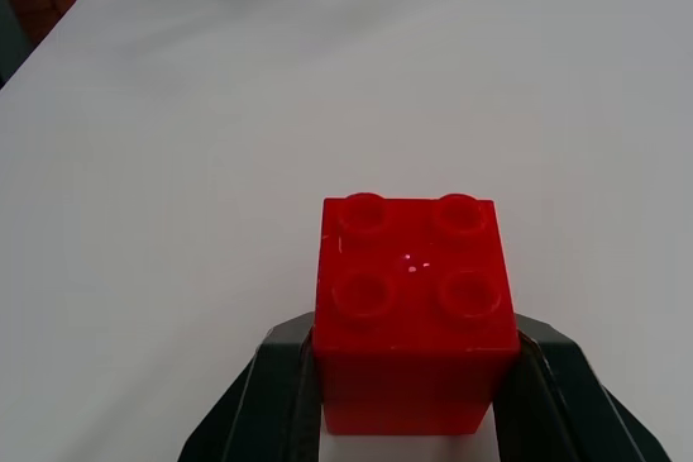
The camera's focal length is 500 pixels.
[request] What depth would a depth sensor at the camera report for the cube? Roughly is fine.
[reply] 3 inches
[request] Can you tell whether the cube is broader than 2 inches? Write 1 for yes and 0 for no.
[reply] 0
